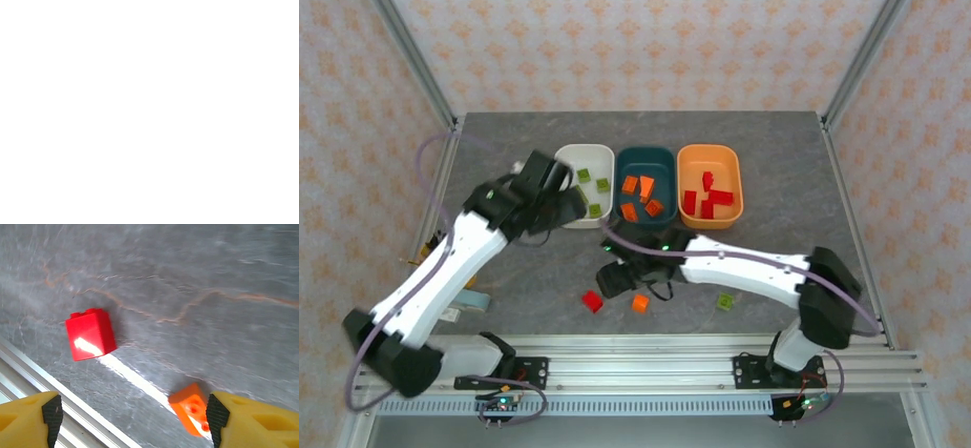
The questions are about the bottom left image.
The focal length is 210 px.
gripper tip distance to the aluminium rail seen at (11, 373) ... 20.8 centimetres
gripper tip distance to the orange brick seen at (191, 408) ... 8.8 centimetres
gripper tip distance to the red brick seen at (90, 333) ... 9.6 centimetres
